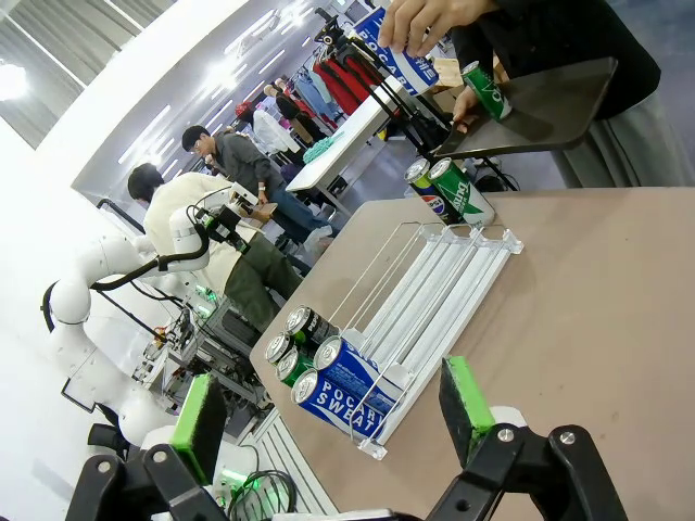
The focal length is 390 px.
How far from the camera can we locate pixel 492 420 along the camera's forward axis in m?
0.115

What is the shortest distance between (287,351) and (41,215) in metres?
3.908

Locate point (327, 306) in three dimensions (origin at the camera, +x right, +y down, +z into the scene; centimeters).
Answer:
(-4.8, 8.7, 93.1)

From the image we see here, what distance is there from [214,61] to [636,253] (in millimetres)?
4833

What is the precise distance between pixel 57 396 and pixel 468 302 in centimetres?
379.7

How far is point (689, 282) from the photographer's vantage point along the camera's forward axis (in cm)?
30.4

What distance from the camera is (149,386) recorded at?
95.69 inches

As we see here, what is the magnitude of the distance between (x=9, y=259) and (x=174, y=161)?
2.194 meters

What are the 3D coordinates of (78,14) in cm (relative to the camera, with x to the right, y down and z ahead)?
(-315.7, -299.8, 310.9)

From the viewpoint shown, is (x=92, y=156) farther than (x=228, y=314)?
Yes

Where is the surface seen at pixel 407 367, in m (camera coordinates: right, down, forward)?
(0.090, 0.146, 0.576)

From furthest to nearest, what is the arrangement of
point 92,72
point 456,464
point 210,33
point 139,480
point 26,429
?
point 210,33
point 92,72
point 26,429
point 456,464
point 139,480

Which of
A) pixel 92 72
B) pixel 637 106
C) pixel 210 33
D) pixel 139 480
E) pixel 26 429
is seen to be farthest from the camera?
pixel 210 33

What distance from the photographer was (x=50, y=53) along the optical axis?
3.052 metres

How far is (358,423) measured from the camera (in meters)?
0.501

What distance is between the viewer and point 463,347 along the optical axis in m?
0.522

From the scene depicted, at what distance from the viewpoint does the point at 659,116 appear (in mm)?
627

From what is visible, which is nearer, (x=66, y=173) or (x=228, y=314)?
(x=228, y=314)

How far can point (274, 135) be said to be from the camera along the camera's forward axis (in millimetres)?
4281

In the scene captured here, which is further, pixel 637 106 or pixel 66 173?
pixel 66 173

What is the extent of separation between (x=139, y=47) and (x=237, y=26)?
4.002 ft

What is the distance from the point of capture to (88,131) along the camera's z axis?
11.355 ft

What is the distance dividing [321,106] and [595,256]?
13.313ft
